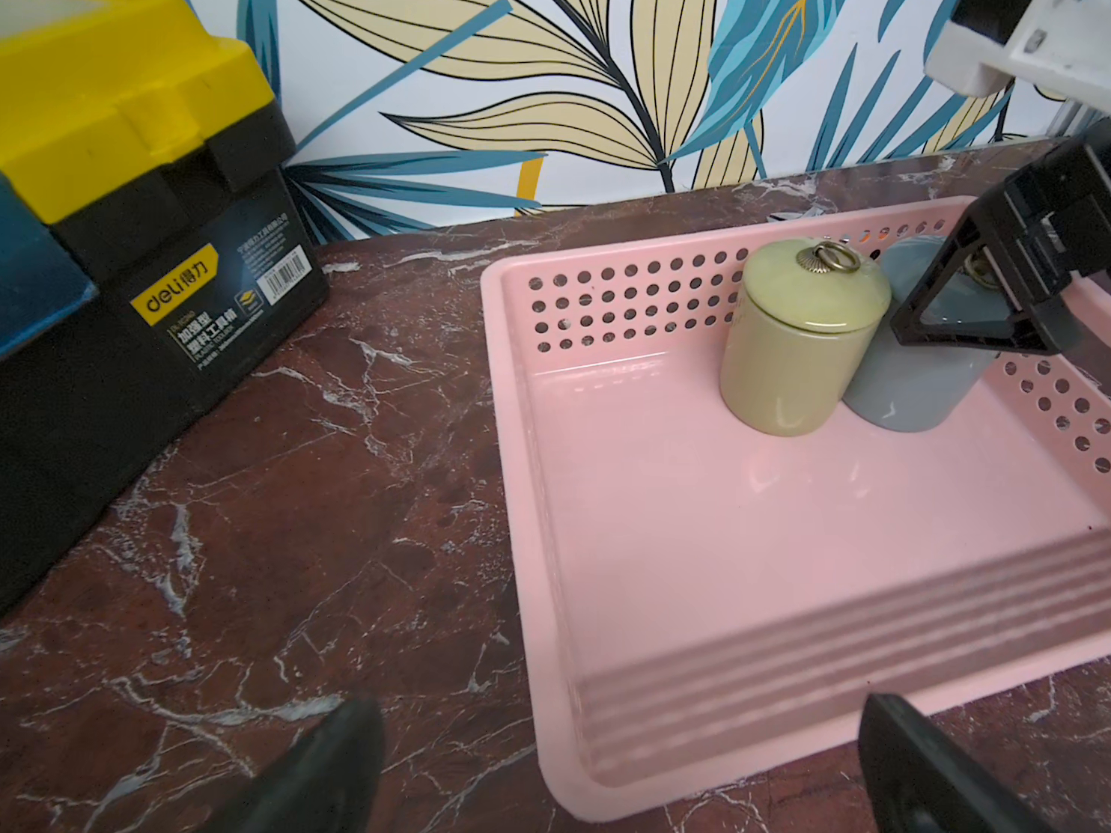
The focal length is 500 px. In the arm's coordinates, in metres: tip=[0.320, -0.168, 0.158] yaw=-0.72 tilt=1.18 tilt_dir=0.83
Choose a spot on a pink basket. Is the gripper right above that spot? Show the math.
Pink basket: pixel (748, 578)
Where the gripper would land: (608, 775)
Gap right in the image ≈ 0.076 m
Gap up in the image ≈ 0.094 m
Image right, in the arm's axes = (cos(yaw), sin(yaw)) = (cos(-0.72), sin(-0.72)) = (0.752, -0.659)
Image up, in the arm's axes = (-sin(yaw), cos(yaw)) = (0.659, 0.752)
Move = gap right × image right + gap up × image up = 0.076 × (0.752, -0.659) + 0.094 × (0.659, 0.752) = (0.119, 0.021) m
Goal = tip + move = (0.320, -0.168) + (0.119, 0.021) = (0.439, -0.147) m
Length of the move = √(0.119² + 0.021²) = 0.121 m
Lined up (within 0.02 m)? 0.121 ≥ 0.02, so no
